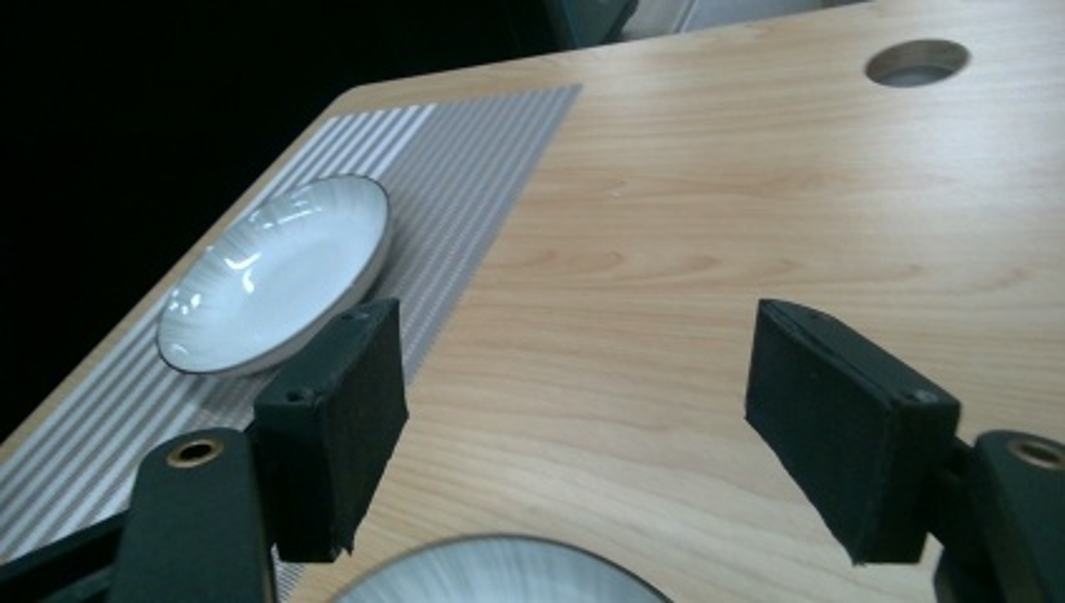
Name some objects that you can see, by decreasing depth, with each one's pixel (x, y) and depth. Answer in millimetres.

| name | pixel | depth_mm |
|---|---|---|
| gray striped placemat | [450, 174] | 421 |
| white ceramic bowl | [312, 252] | 415 |

